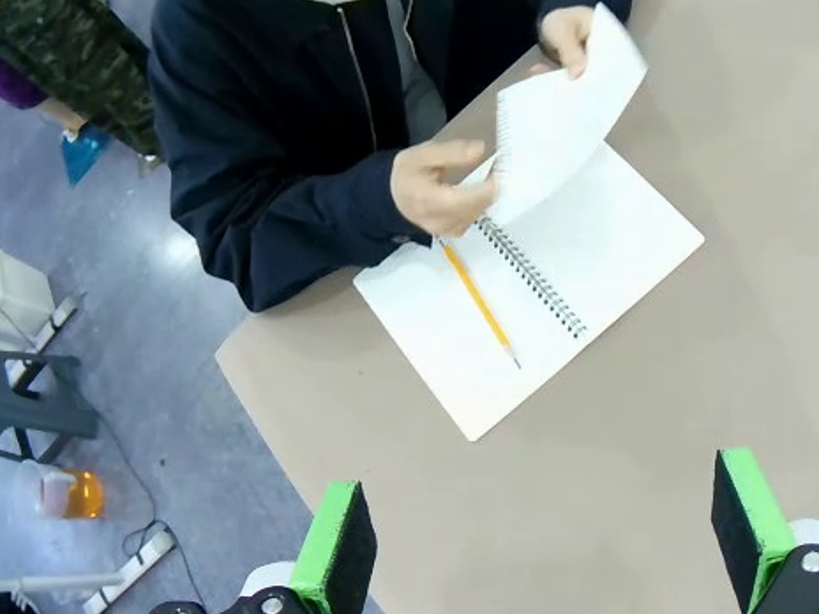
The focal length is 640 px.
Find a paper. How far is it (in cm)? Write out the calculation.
Pixel: (602, 240)
Endpoints: (412, 361), (649, 183)
Span in pixels = √((649 - 412)² + (361 - 183)²) = 296 px
Physical span ≈ 28.2 cm
Distance from the camera = focal length × physical span / span in pixels = 640 × 28.2 / 296 = 61.0 cm
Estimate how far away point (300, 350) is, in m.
0.647
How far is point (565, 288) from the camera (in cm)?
58.1
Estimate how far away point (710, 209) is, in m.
0.561
